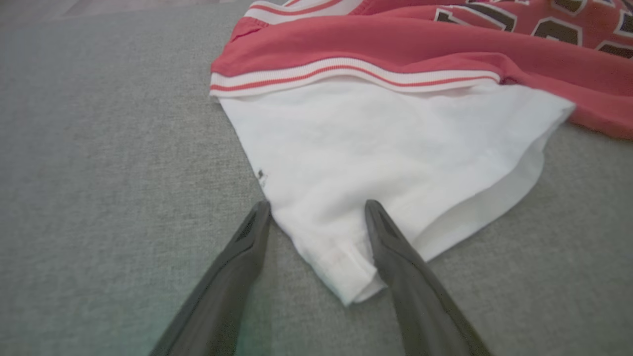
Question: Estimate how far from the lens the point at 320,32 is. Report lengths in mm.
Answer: About 139 mm

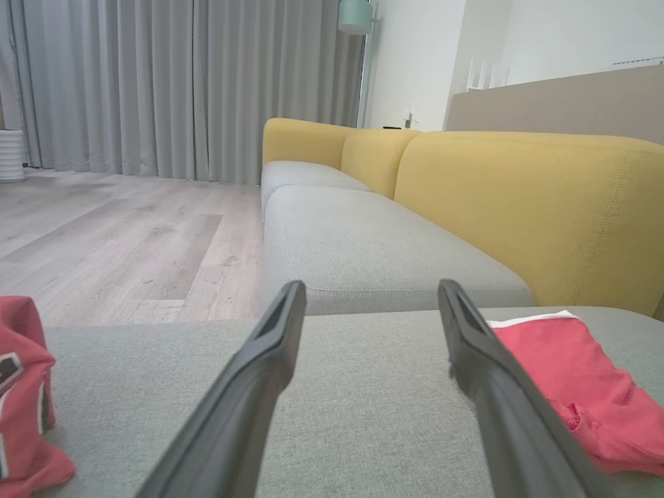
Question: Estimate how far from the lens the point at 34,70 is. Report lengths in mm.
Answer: About 2930 mm

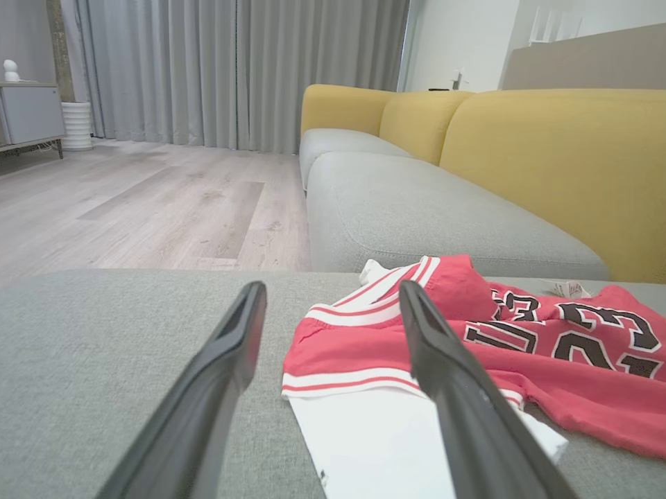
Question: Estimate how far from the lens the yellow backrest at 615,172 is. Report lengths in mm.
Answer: About 730 mm

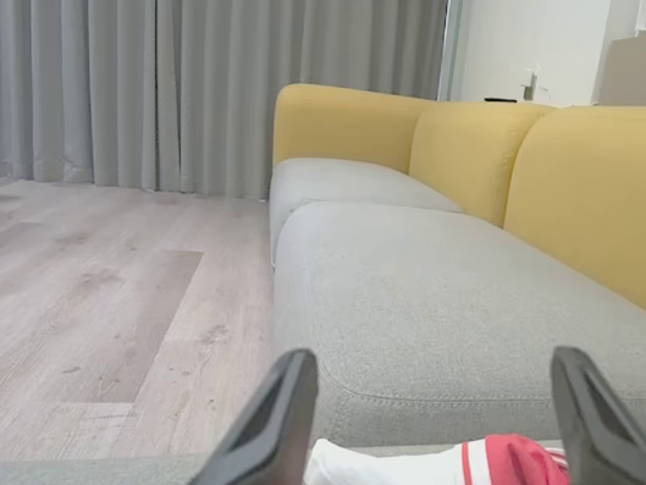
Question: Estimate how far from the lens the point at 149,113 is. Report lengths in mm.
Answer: About 3490 mm

